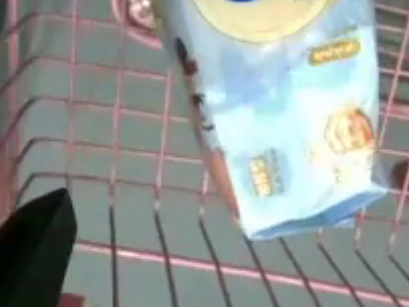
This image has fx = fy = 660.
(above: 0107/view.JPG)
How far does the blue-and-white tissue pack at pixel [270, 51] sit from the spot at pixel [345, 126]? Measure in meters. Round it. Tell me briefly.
It comes to 0.04 meters.

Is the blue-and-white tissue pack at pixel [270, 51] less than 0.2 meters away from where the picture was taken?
No.

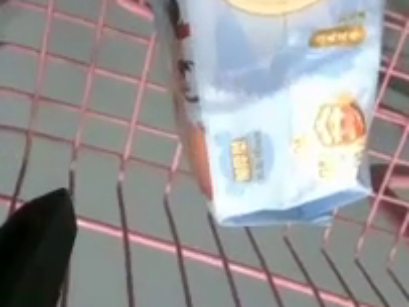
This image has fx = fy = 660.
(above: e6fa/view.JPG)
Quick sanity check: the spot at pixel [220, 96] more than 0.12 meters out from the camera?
Yes.

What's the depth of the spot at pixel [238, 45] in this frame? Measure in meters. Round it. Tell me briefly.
0.23 meters from the camera.

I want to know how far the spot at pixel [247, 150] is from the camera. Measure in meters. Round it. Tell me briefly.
Maybe 0.25 meters.

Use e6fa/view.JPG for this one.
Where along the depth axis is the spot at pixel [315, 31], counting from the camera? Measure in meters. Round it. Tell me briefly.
The depth is 0.23 meters.

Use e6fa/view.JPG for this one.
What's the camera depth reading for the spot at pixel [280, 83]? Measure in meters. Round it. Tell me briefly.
Around 0.24 meters.

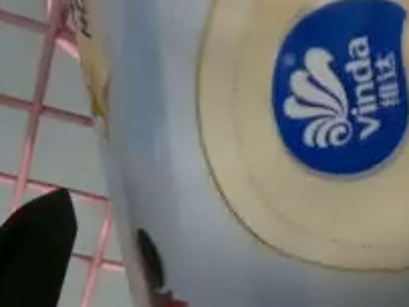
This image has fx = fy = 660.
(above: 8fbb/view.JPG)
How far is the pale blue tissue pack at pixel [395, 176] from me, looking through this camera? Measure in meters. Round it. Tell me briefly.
About 0.09 meters from the camera.

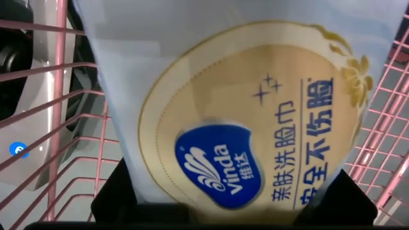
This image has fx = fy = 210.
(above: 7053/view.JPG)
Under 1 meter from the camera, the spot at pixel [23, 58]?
Yes.

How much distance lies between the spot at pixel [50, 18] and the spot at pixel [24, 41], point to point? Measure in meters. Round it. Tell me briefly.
Straight line: 0.13 meters.

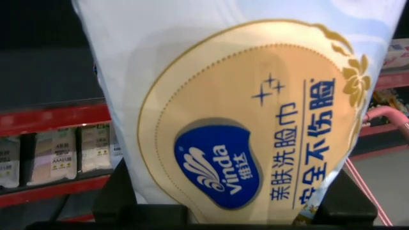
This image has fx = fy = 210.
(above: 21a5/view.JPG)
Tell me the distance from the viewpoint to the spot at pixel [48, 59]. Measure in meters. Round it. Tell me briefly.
About 0.39 meters from the camera.

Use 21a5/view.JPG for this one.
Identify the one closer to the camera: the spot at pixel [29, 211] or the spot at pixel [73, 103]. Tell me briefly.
The spot at pixel [73, 103] sits closer.

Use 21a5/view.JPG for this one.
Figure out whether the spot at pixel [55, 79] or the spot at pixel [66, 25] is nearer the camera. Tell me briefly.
It looks like the spot at pixel [55, 79] is nearer.

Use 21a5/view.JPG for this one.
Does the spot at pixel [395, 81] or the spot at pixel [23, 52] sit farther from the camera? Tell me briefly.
the spot at pixel [395, 81]

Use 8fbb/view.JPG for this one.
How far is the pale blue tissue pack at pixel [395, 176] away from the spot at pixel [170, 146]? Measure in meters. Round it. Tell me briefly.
roughly 0.03 meters

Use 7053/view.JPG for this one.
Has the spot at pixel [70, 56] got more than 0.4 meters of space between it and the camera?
Yes.

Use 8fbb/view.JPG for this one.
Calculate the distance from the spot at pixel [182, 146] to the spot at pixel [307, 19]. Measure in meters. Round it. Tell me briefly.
Best guess: 0.02 meters.

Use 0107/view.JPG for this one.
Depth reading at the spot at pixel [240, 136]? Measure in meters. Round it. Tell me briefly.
I'd estimate 0.26 meters.

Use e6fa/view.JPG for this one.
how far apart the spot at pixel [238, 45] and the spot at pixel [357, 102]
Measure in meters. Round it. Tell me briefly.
About 0.05 meters, straight-line.

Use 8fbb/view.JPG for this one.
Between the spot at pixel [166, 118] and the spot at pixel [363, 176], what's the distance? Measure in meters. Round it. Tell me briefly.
I get 0.03 meters.

